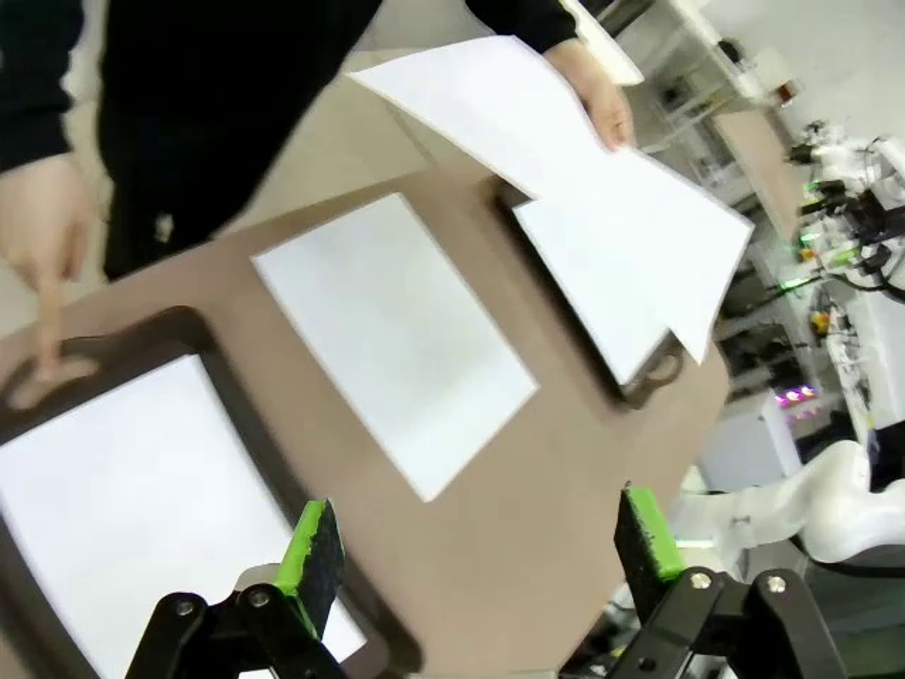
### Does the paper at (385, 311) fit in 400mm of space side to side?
yep

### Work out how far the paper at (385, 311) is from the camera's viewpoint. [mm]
roughly 537mm

